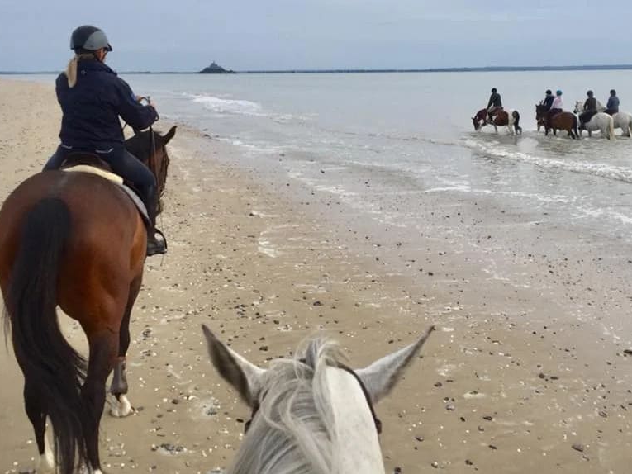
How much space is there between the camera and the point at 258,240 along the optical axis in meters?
9.23

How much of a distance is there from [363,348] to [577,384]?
1.82 m

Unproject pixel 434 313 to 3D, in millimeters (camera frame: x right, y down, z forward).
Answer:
(1242, 803, 6481)

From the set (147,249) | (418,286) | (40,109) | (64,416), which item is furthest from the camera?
(40,109)

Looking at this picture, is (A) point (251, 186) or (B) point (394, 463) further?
(A) point (251, 186)

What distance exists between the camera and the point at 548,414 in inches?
179

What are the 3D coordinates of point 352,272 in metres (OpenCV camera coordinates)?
(0.46, 0.44, 7.77)

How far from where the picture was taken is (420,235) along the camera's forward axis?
9.59 metres

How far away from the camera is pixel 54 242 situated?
10.8ft

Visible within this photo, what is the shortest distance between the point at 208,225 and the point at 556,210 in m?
6.51

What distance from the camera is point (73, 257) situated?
3407mm

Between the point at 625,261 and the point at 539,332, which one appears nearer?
the point at 539,332

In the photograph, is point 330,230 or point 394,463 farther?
point 330,230

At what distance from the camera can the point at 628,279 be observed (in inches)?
297

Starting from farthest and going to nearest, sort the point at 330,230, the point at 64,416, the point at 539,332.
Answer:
the point at 330,230
the point at 539,332
the point at 64,416

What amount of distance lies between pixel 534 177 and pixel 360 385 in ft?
50.3

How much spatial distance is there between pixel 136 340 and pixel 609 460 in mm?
3976

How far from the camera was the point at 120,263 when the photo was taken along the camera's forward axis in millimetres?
3670

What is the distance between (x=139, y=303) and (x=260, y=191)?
672 centimetres

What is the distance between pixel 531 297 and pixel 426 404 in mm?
2831

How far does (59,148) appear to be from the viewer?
14.2 ft

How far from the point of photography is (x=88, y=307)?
357cm

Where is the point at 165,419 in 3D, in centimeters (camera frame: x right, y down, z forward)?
(-107, 130, 446)
